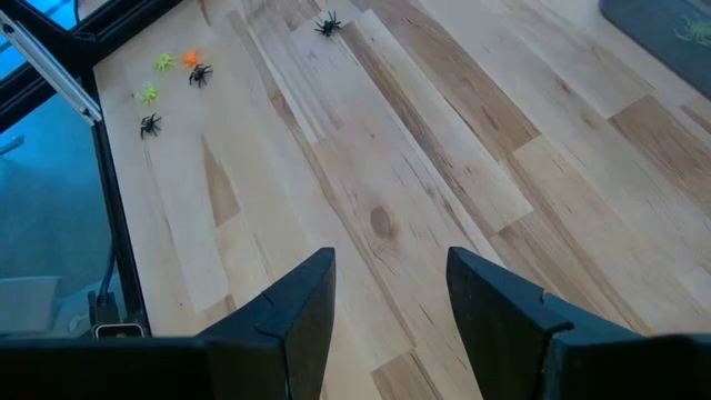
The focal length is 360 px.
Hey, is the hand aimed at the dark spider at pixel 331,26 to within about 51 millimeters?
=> No
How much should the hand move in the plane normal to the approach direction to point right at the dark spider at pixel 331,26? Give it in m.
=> Left by 0.046 meters, then up by 0.097 meters
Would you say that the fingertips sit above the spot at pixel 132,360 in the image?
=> Yes
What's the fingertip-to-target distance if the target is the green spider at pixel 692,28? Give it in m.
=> Approximately 0.339 meters
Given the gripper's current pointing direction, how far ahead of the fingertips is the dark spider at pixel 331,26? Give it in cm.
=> Approximately 35.4 centimeters
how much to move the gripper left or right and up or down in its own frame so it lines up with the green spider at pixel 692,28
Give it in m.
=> Right by 0.248 meters, then up by 0.083 meters
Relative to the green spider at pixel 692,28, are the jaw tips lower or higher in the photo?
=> Lower
